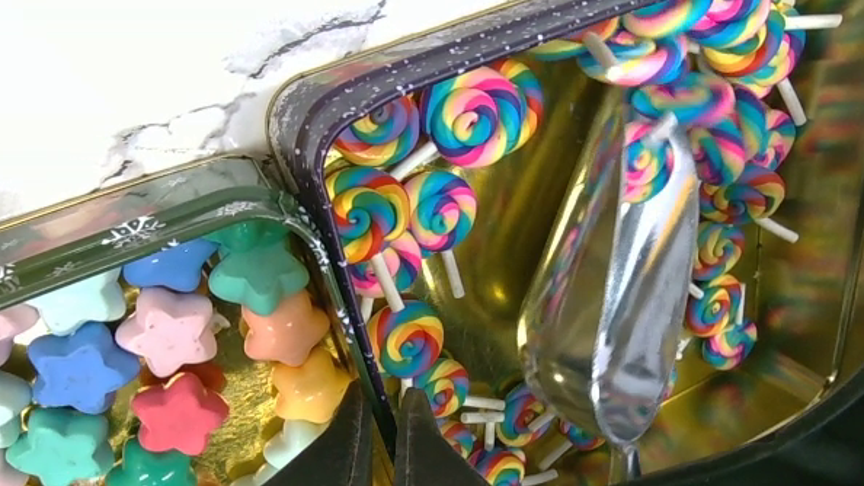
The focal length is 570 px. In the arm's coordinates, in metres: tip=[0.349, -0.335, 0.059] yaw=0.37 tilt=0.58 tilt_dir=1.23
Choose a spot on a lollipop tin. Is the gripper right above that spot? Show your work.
Lollipop tin: pixel (296, 112)
Going straight down, the gripper lands at: (380, 377)
Gap right in the image ≈ -0.019 m
Gap up in the image ≈ 0.071 m
Image right, in the arm's axes = (cos(yaw), sin(yaw)) = (cos(0.37), sin(0.37)) = (0.932, 0.362)
Image up, in the arm's axes = (-sin(yaw), cos(yaw)) = (-0.362, 0.932)
Move = gap right * image right + gap up * image up = -0.019 * (0.932, 0.362) + 0.071 * (-0.362, 0.932) = (-0.043, 0.059) m
Target = tip + move = (0.349, -0.335) + (-0.043, 0.059) = (0.306, -0.276) m
Length of the move = sqrt((-0.043)^2 + 0.059^2) = 0.073 m
Lined up (within 0.02 m)? 0.073 >= 0.02, so no
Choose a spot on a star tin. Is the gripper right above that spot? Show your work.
Star tin: pixel (114, 236)
Going straight down, the gripper lands at: (380, 377)
Gap right in the image ≈ -0.058 m
Gap up in the image ≈ 0.050 m
Image right, in the arm's axes = (cos(yaw), sin(yaw)) = (cos(0.37), sin(0.37)) = (0.932, 0.362)
Image up, in the arm's axes = (-sin(yaw), cos(yaw)) = (-0.362, 0.932)
Move = gap right * image right + gap up * image up = -0.058 * (0.932, 0.362) + 0.050 * (-0.362, 0.932) = (-0.072, 0.026) m
Target = tip + move = (0.349, -0.335) + (-0.072, 0.026) = (0.277, -0.309) m
Length of the move = sqrt((-0.072)^2 + 0.026^2) = 0.077 m
Lined up (within 0.02 m)? 0.077 >= 0.02, so no
